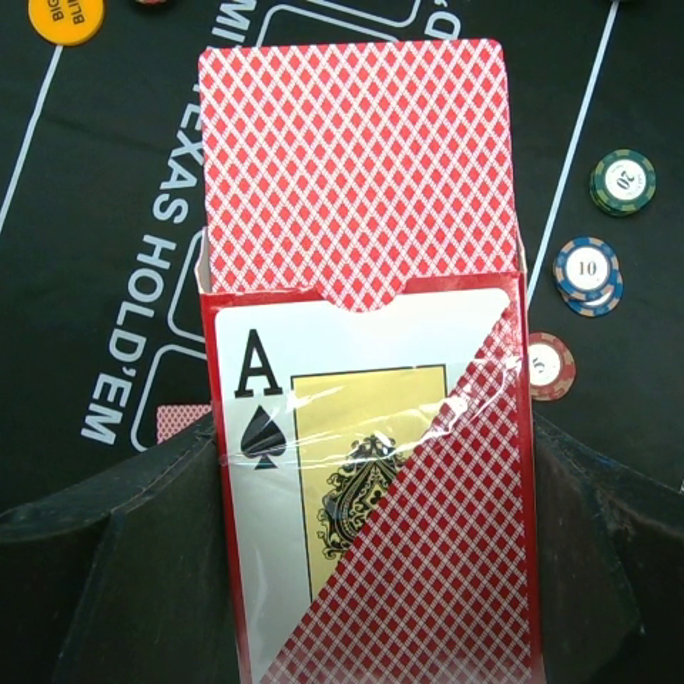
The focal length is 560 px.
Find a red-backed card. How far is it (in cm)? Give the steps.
Location: (362, 281)
Opposite edges: (209, 374), (524, 358)
Apparent size = √((524 - 209)² + (374 - 358)²) = 315 px
Physical size ≈ 6.3 cm
Distance from the camera = focal length × physical size / apparent size = 560 × 6.3 / 315 = 11.2 cm
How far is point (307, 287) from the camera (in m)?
0.112
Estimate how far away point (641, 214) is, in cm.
36.4
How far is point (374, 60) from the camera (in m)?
0.114
